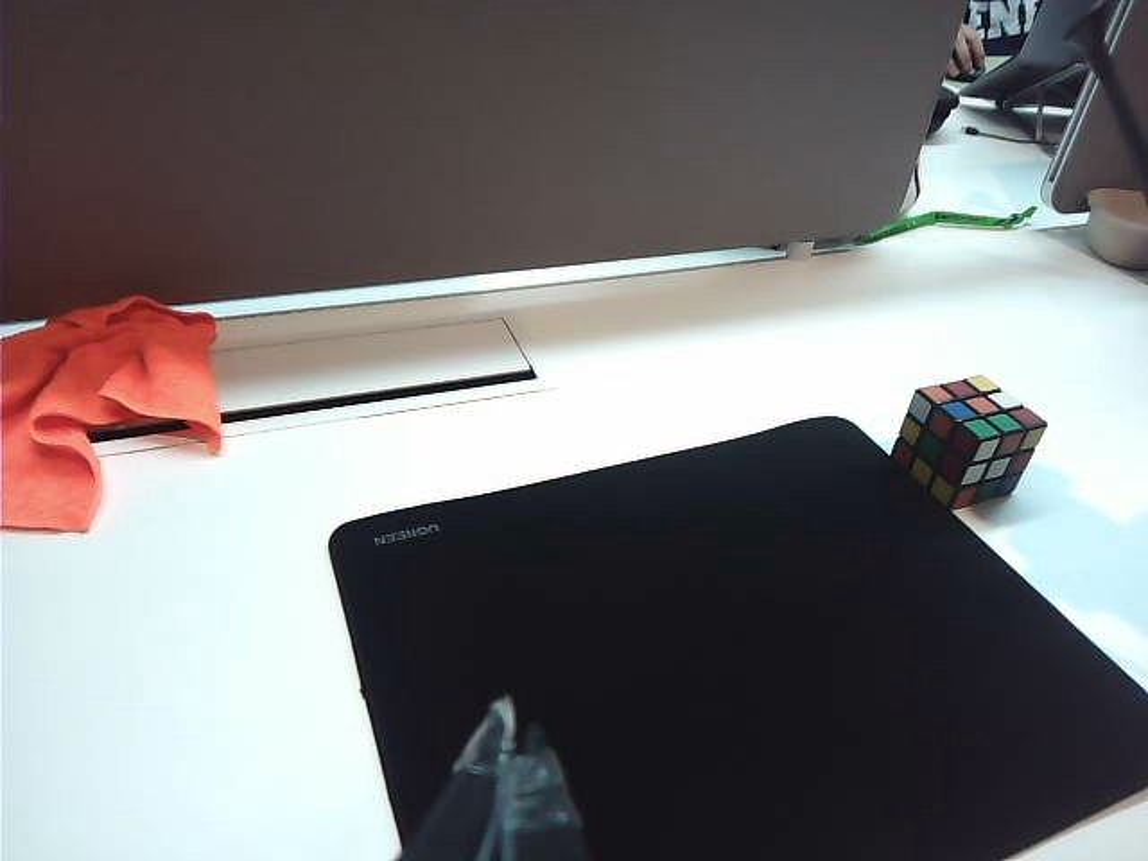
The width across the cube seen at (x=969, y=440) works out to 8.1 cm.
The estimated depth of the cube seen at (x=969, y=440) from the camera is 48.8 cm.
